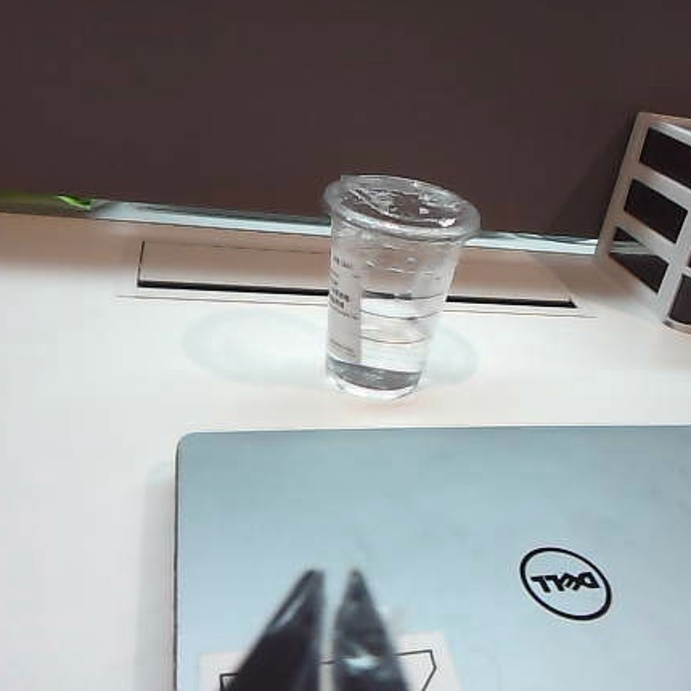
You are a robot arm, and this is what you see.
Q1. If the coffee cup and the closed laptop were swept rightward together in the camera's view, which of the coffee cup or the closed laptop would be at the back, liable to be bumped from behind?
A1. The coffee cup.

Q2. If a pointer moved straight across the picture from left to right, would it pass the coffee cup before the closed laptop?
A2. Yes.

